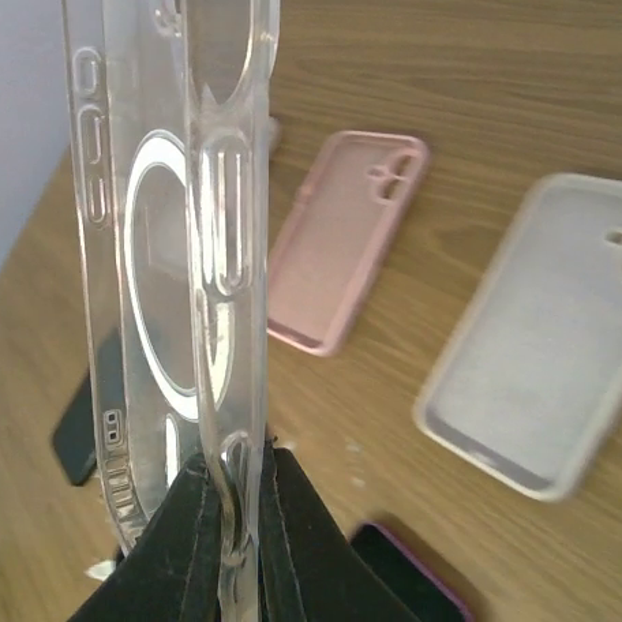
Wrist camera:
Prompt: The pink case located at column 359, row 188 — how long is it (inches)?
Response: That's around 6.0 inches.

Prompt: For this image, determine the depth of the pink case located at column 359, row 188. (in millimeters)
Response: Close to 358 millimeters.

